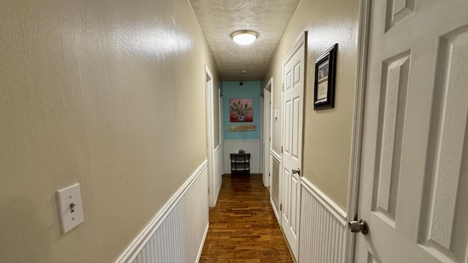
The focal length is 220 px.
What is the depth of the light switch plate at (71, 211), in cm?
57.1
